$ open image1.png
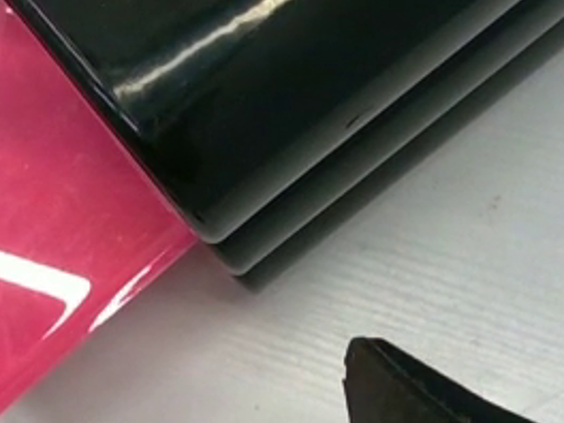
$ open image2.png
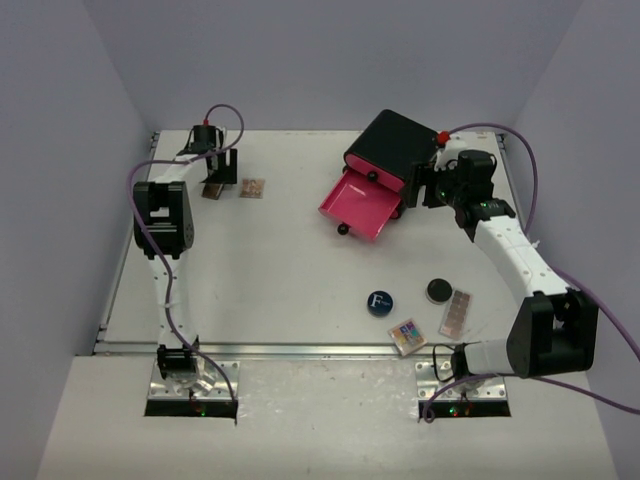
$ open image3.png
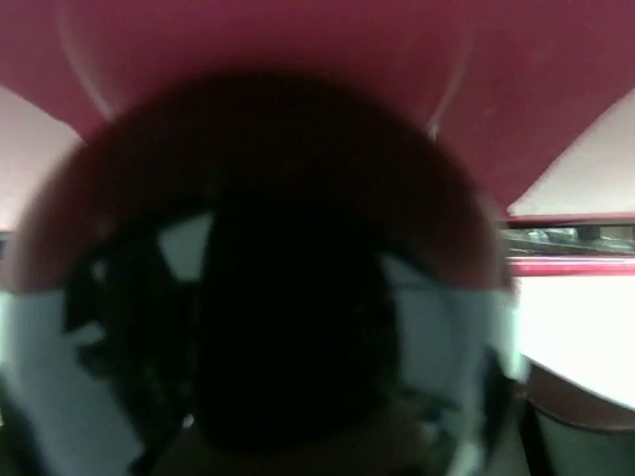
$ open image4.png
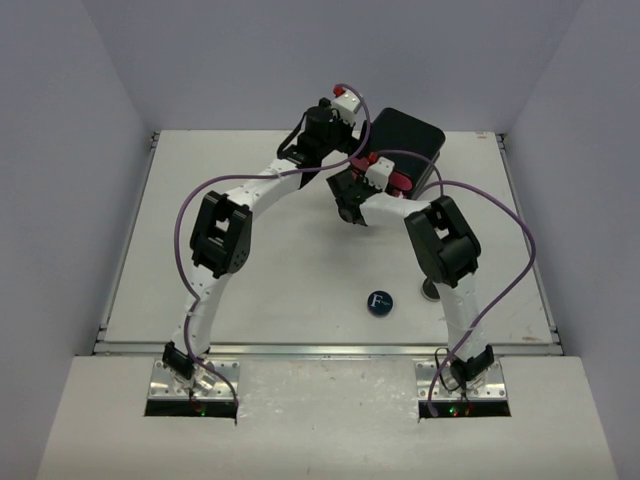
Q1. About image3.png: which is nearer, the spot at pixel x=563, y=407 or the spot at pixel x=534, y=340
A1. spot at pixel x=563, y=407

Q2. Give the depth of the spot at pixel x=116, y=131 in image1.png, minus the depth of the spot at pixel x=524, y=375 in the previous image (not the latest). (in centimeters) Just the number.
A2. 7.9

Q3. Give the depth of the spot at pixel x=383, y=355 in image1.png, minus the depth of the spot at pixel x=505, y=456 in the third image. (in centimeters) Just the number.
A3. 5.2

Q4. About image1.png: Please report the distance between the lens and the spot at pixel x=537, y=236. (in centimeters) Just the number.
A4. 34.1

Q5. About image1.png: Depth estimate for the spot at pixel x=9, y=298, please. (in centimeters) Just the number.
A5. 28.4

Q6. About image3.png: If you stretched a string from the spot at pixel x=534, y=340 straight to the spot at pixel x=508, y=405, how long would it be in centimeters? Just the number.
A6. 9.7

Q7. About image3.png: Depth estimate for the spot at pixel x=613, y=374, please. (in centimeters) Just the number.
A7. 16.4

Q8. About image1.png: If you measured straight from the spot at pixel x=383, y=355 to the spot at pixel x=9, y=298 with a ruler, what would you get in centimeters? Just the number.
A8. 18.8

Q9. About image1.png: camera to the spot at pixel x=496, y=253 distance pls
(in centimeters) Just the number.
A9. 34.1

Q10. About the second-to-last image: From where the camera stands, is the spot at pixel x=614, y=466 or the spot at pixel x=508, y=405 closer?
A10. spot at pixel x=614, y=466

